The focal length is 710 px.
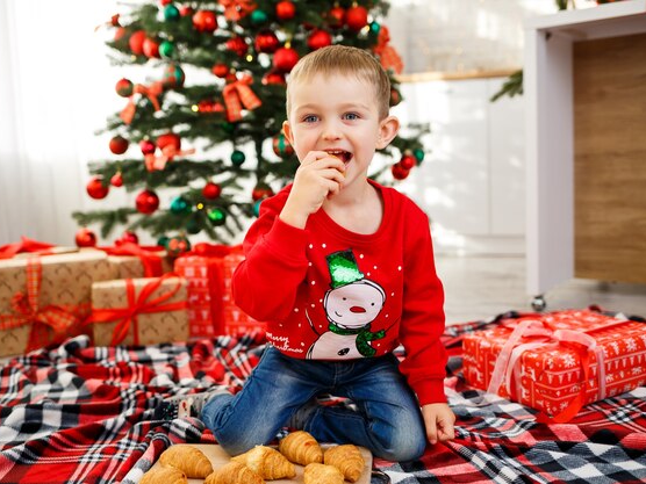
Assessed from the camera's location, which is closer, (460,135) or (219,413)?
(219,413)

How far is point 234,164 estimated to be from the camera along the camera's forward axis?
2.03 m

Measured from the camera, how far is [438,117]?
3.27 metres

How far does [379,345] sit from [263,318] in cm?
19

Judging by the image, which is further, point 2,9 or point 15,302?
point 2,9

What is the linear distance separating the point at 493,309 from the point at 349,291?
3.88ft

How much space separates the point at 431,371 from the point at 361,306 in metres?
0.15

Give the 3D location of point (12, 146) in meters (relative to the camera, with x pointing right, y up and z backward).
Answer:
(-1.00, 0.31, -2.29)

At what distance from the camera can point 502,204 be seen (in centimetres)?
323

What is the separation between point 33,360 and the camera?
5.09ft

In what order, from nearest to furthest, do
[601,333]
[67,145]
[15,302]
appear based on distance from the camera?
[601,333]
[15,302]
[67,145]

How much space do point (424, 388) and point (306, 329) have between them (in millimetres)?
201

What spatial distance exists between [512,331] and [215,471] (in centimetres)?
66

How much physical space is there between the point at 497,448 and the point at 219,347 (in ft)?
2.66

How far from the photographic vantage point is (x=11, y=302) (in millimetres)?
1729

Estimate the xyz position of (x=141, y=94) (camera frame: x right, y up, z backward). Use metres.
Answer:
(-0.51, 0.41, -1.98)

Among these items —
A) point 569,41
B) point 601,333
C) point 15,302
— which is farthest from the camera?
point 569,41

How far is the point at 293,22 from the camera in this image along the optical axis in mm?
1887

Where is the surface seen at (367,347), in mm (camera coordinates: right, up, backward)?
(65, -155, -1046)

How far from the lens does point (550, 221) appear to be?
6.72 feet

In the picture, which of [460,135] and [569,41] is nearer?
[569,41]

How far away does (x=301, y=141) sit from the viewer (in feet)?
3.14

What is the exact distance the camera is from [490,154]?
10.6ft
